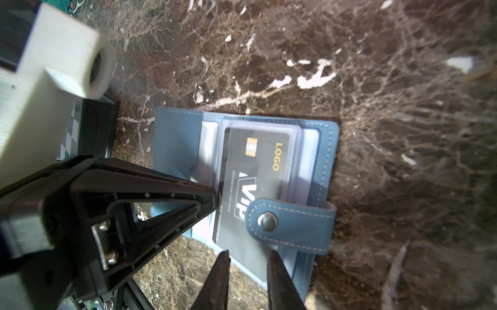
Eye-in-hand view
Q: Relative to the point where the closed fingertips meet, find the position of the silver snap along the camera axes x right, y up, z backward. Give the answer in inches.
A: (0.4, 0.9, 0.4)
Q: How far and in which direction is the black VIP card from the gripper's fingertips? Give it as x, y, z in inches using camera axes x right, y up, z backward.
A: (0.3, 2.0, -0.7)
